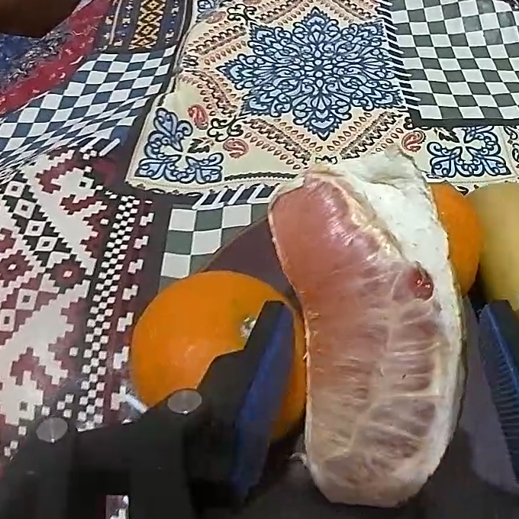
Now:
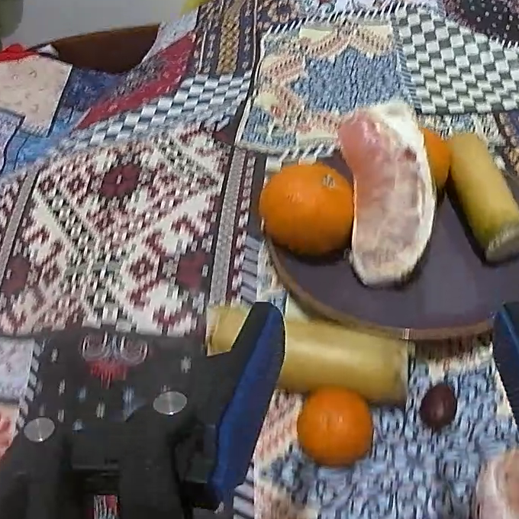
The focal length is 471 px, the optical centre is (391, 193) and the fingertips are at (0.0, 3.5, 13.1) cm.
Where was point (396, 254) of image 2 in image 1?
[391, 469]
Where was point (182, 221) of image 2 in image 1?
[26, 359]
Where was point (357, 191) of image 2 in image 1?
[310, 345]
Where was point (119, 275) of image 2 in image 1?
out of view
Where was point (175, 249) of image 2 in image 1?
[19, 413]
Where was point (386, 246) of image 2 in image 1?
[371, 453]
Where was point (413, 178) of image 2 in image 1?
[425, 332]
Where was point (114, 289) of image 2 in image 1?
out of view
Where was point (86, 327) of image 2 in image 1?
out of view
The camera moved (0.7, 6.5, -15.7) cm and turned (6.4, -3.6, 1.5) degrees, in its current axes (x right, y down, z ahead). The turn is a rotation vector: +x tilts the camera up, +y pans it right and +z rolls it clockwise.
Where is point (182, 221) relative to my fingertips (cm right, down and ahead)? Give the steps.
In image 1: (26, 359)
Lens distortion: too large to triangulate
Depth ≈ 29.1 cm
Right of the camera ≈ -13.9 cm
Down from the camera ≈ 1.9 cm
From the fingertips = (right, down, depth) - fingertips = (-13.9, 1.9, 29.1) - (0.0, 3.5, 13.1) = (-13.9, -1.6, 16.0) cm
If I closed now, would that point be between the fingertips? no
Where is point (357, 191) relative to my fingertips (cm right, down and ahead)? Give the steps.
In image 1: (310, 345)
Lens distortion: small
Corrected for the turn = (310, 345) rotated by (-6.4, 3.6, -1.5) degrees = (342, 406)
Shift in y = 406 - 191 = 215 px
Pixels from centre = 406 - 193 = 213 px
Depth = (focal length · move down - pixels from centre · move ahead) / shift = (471 · 6.5 - 213 · (-15.7)) / 215 = (3061.5 - (-3344.1)) / 215 = 6405.6 / 215 = 29.8 cm
Right of the camera = (x - centre x) · depth / focal length = (357 - 391) · 29.8 / 471 = -2.2 cm
Down from the camera = (y - centre y) · depth / focal length = (191 - 193) · 29.8 / 471 = -0.1 cm
From the fingertips = (right, down, depth) - fingertips = (-2.2, -0.1, 29.8) - (0.0, 3.5, 13.1) = (-2.2, -3.6, 16.7) cm
If I closed now, would that point be between the fingertips? no
